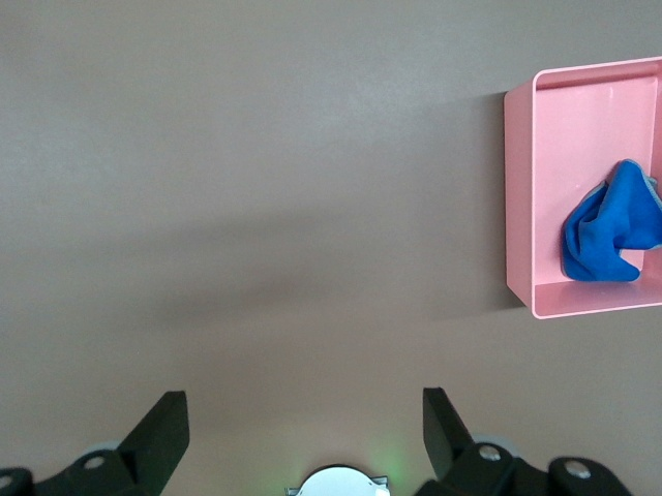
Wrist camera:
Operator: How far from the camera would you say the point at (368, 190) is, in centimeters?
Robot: Maybe 59.8cm.
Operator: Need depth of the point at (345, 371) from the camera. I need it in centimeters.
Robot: About 67.1cm from the camera.
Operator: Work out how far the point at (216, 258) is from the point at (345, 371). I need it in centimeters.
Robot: Looks like 28.2cm.
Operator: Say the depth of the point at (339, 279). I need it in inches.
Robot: I'd estimate 24.8in.
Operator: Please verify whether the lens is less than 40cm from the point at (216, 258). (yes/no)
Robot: no
